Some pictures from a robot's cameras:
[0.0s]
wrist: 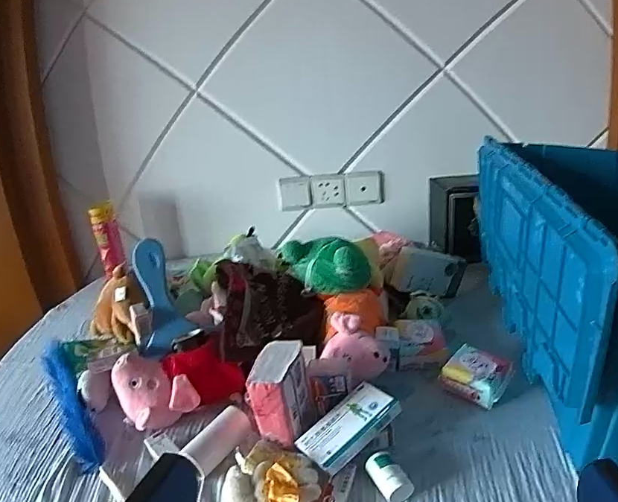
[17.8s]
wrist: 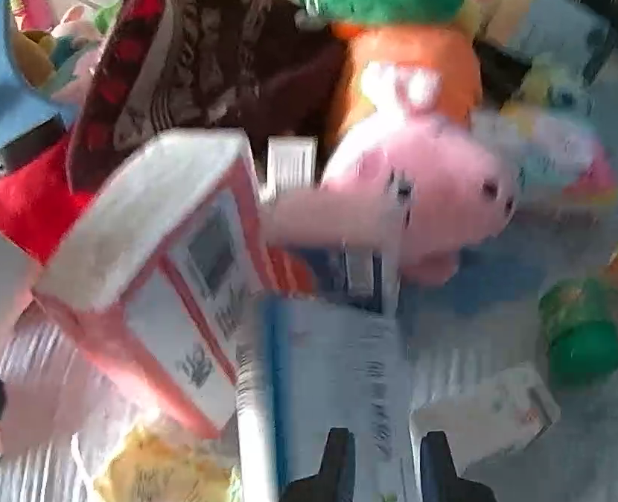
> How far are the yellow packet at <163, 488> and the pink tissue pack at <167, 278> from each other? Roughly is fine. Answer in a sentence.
The yellow packet at <163, 488> and the pink tissue pack at <167, 278> sit about 10 cm from each other.
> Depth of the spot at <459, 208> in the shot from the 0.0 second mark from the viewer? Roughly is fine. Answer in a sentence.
In camera coordinates, the spot at <459, 208> in the shot from the 0.0 second mark has a depth of 95 cm.
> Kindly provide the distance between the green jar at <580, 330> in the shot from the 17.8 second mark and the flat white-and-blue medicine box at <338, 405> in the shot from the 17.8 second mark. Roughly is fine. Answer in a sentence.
The distance separating the green jar at <580, 330> in the shot from the 17.8 second mark and the flat white-and-blue medicine box at <338, 405> in the shot from the 17.8 second mark is roughly 13 cm.
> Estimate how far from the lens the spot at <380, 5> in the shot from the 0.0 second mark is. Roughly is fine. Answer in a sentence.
The camera sees the spot at <380, 5> in the shot from the 0.0 second mark at a depth of 99 cm.
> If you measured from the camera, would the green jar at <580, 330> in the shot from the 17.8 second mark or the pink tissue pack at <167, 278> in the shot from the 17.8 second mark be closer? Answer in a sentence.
In the depth comparison of the green jar at <580, 330> in the shot from the 17.8 second mark and the pink tissue pack at <167, 278> in the shot from the 17.8 second mark, the closer one is the pink tissue pack.
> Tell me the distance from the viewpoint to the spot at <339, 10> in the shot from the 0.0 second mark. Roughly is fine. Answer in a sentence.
The z-distance from the camera to the spot at <339, 10> in the shot from the 0.0 second mark is 102 cm.
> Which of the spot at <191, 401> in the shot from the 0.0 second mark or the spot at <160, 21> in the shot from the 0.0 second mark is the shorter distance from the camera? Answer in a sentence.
Weighing the spot at <191, 401> in the shot from the 0.0 second mark against the spot at <160, 21> in the shot from the 0.0 second mark for camera distance, the nearer is the spot at <191, 401> in the shot from the 0.0 second mark.
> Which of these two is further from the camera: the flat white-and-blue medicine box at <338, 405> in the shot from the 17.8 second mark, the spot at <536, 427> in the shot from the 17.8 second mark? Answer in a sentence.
Between the flat white-and-blue medicine box at <338, 405> in the shot from the 17.8 second mark and the spot at <536, 427> in the shot from the 17.8 second mark, the more distant from the lens is the spot at <536, 427> in the shot from the 17.8 second mark.
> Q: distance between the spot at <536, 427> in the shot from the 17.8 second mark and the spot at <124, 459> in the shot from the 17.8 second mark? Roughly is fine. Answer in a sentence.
distance from the spot at <536, 427> in the shot from the 17.8 second mark to the spot at <124, 459> in the shot from the 17.8 second mark is roughly 19 cm
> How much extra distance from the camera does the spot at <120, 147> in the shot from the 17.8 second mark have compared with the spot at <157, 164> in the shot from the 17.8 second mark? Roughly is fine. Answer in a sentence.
Relative to the spot at <157, 164> in the shot from the 17.8 second mark, the spot at <120, 147> in the shot from the 17.8 second mark is further back by 8 cm.
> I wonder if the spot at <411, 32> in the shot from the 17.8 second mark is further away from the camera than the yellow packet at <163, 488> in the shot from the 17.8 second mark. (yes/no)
yes
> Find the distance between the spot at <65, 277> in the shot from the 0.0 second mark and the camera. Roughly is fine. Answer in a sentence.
The distance between the lens and the spot at <65, 277> in the shot from the 0.0 second mark is 117 cm.
